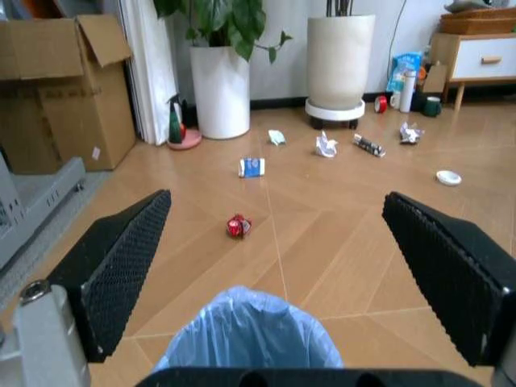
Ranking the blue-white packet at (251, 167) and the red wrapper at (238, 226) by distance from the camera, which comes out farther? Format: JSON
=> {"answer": "blue-white packet"}
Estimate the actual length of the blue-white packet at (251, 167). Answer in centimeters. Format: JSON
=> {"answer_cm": 12.0}
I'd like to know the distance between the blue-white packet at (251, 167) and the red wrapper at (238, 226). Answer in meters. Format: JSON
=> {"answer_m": 0.389}
